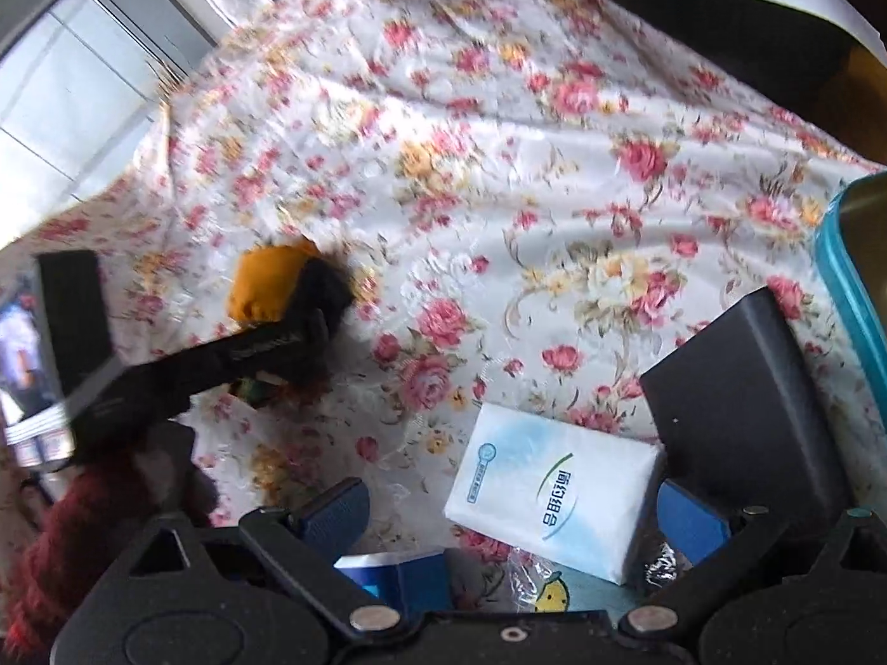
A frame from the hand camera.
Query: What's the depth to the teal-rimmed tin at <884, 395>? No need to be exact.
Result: about 16cm
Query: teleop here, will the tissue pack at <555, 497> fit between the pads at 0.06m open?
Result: yes
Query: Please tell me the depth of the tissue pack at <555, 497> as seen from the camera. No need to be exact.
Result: about 15cm
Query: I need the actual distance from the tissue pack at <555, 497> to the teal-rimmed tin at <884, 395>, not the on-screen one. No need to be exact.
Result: about 15cm
